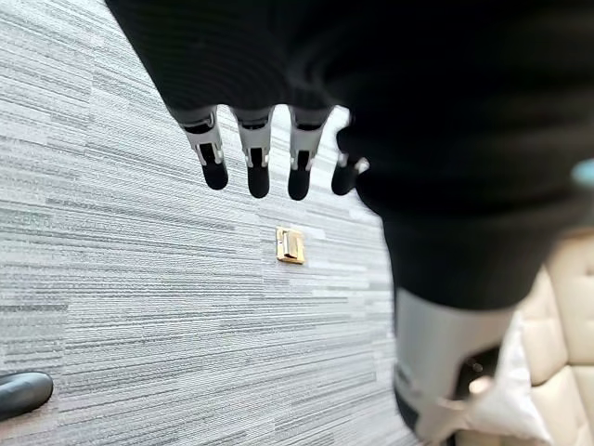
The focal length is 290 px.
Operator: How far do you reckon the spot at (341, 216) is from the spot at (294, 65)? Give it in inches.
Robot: 42.7
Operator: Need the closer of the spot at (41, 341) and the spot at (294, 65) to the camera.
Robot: spot at (294, 65)
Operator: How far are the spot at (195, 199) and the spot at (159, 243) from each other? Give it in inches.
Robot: 5.9
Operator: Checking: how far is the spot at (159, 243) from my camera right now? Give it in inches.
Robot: 26.5
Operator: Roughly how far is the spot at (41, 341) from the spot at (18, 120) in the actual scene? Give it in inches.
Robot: 16.7
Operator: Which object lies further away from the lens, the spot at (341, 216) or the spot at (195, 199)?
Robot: spot at (341, 216)
